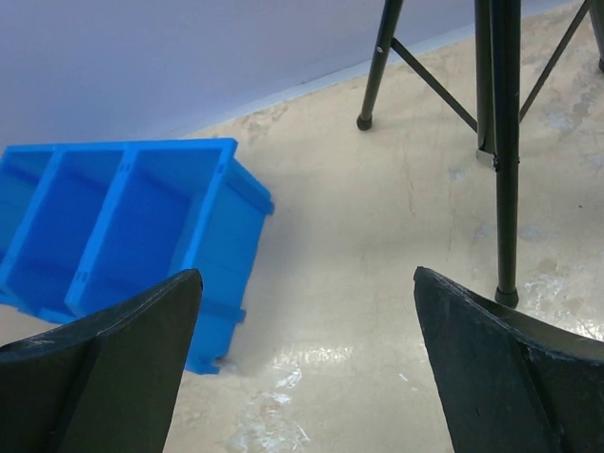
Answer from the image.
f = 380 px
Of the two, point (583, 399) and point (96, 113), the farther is point (96, 113).
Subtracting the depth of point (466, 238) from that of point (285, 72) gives 16.9 cm.
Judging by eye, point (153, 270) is 49.2 cm from the camera.
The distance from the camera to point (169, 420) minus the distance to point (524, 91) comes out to -28.0 cm.
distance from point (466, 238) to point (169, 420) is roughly 32.7 cm
